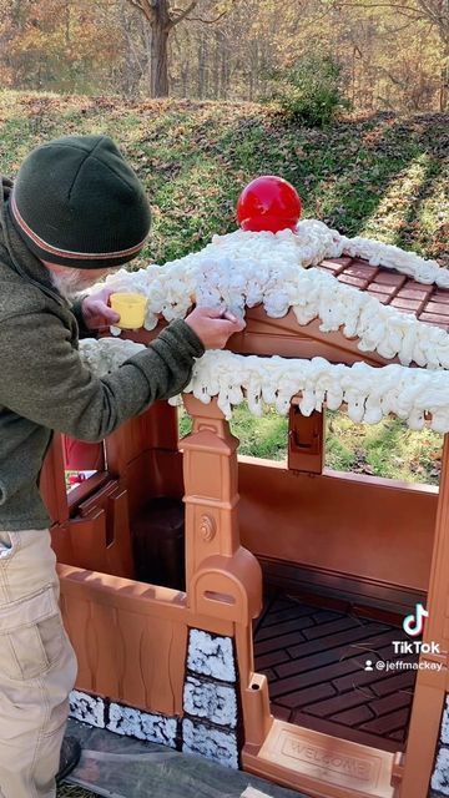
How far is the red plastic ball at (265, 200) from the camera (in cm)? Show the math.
Opposite edges: (236, 205), (301, 205)
Physical span ≈ 16.6 cm
Apparent span = 301 - 236 = 65 px
Focal length ≈ 700 px
Depth = focal length * physical span / apparent span = 700 * 16.6 / 65 = 178.8 cm
